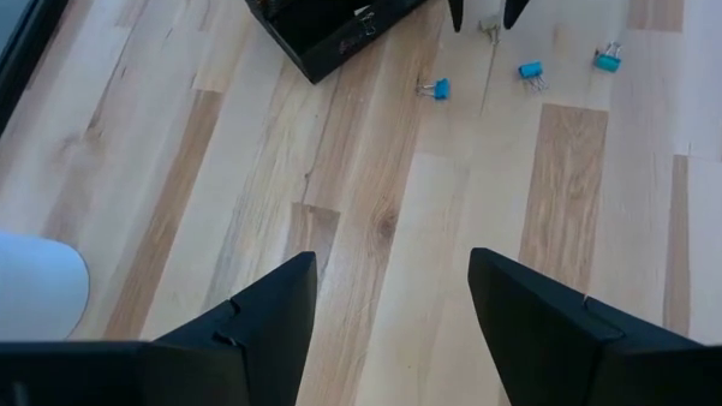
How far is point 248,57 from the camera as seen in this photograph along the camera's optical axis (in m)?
0.35

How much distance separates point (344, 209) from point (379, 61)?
0.13 metres

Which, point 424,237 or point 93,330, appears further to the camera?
point 93,330

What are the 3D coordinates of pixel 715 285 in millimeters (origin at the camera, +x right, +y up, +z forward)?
(224, -52, 245)

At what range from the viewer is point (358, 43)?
327mm

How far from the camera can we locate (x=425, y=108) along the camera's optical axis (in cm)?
31.1

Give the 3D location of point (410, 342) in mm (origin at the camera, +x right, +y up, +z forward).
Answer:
(34, -96, 267)

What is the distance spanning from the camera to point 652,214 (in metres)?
0.26

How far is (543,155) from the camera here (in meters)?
0.28

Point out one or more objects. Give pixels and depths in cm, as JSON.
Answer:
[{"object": "organizer", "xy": [332, 17], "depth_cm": 33.6}]

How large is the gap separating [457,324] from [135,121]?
0.33m

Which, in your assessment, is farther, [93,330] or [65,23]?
[65,23]

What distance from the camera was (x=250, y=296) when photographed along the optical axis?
0.08 meters

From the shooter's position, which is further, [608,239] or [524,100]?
[524,100]

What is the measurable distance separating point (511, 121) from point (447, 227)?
96mm

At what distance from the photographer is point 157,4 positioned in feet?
1.28

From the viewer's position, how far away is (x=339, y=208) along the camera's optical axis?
30.1cm
